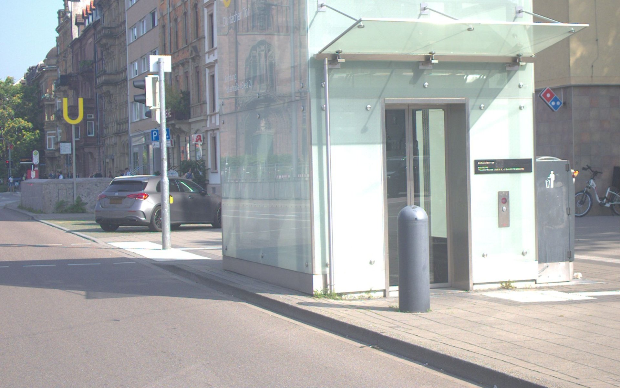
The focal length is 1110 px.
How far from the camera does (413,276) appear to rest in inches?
413

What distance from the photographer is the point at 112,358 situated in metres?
9.35

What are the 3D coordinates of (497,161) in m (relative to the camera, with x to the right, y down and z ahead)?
(2.14, -0.33, 12.55)

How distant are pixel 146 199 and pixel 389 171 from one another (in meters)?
16.3

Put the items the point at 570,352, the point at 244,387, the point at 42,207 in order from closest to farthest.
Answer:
the point at 244,387, the point at 570,352, the point at 42,207

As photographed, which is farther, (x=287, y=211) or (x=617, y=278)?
(x=617, y=278)

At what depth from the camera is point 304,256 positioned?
12.3 metres

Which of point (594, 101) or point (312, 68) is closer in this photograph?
point (312, 68)

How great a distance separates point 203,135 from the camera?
67940 millimetres

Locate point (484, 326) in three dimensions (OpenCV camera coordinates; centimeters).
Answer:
(163, 125, 1026)

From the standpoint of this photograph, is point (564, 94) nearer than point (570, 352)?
No

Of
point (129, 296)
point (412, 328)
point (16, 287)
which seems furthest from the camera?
point (16, 287)

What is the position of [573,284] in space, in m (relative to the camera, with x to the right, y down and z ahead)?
(3.18, 1.13, 13.28)

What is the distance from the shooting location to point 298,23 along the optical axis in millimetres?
12076

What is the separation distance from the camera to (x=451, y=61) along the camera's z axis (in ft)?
40.0

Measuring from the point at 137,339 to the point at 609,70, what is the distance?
19988 millimetres

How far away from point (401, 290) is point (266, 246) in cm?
214

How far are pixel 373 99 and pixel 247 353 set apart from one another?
3.68m

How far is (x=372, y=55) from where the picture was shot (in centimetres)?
1154

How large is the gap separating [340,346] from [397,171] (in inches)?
111

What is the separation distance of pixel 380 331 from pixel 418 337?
61 cm

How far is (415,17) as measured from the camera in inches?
480

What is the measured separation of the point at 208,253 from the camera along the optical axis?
21.0 metres
